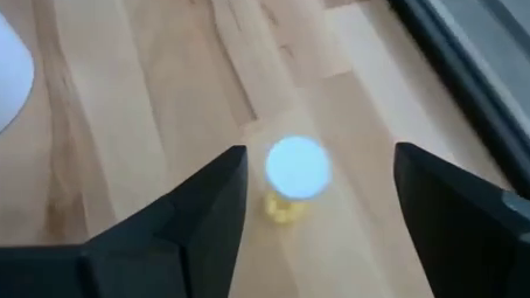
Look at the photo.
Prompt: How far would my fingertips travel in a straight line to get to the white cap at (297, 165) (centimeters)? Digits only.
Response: 4.9

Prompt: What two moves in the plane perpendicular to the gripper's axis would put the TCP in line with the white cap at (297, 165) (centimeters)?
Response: left: 0.9; down: 2.5

